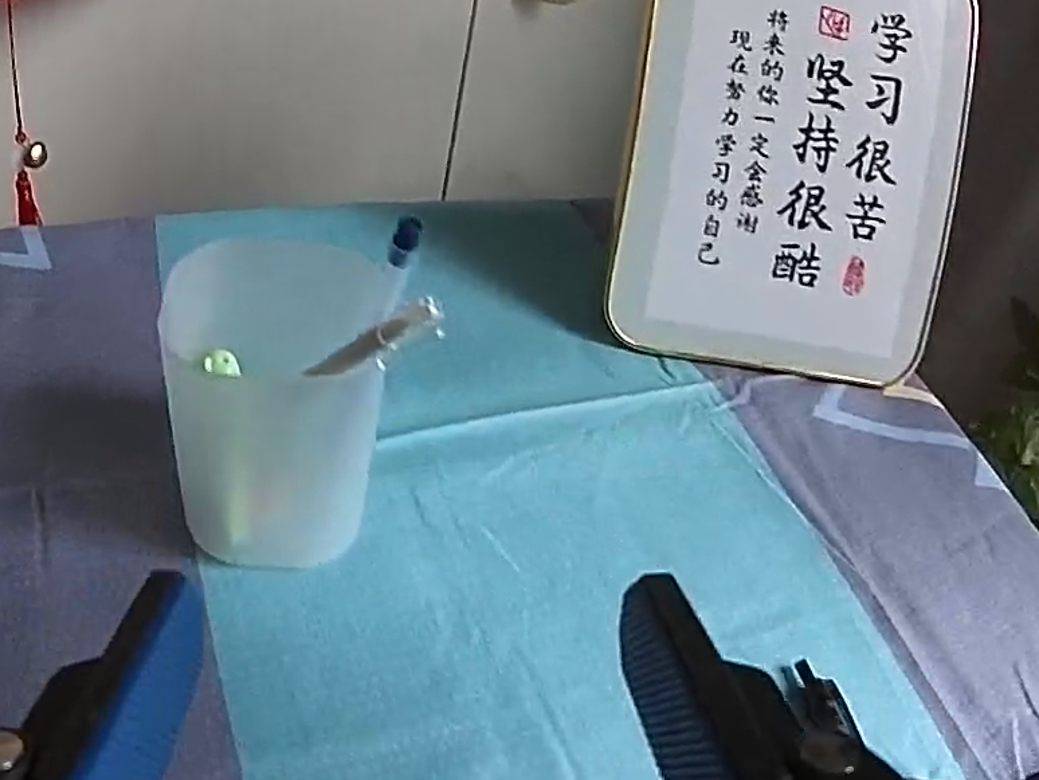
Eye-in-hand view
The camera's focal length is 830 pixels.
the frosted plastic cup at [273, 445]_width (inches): 2.5
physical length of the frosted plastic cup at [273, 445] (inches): 4.4
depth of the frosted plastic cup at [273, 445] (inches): 9.6
